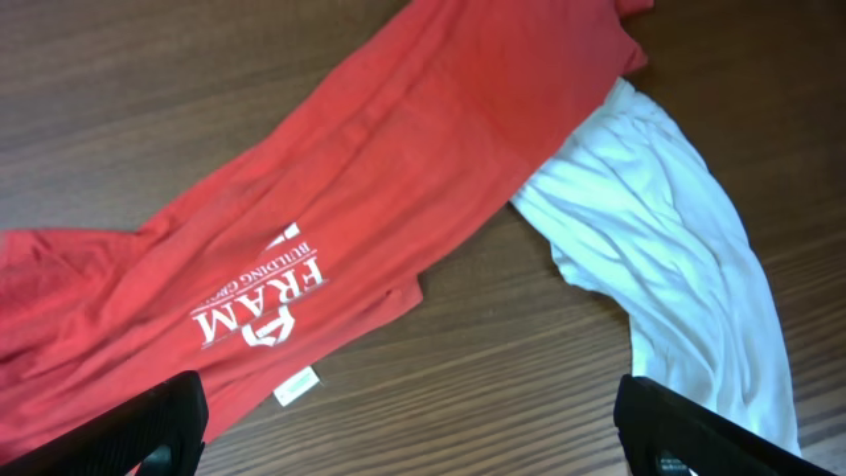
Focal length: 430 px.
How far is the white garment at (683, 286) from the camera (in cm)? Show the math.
Physical size ≈ 11.8 cm
Edges: (629, 325), (748, 241)
Size in pixels = √((748 - 629)² + (325 - 241)²) = 146 px
Depth = focal length · physical size / size in pixels = 430 · 11.8 / 146 = 34.8 cm
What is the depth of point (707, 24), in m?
0.39
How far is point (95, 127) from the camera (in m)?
0.36
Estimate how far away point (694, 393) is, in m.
0.31
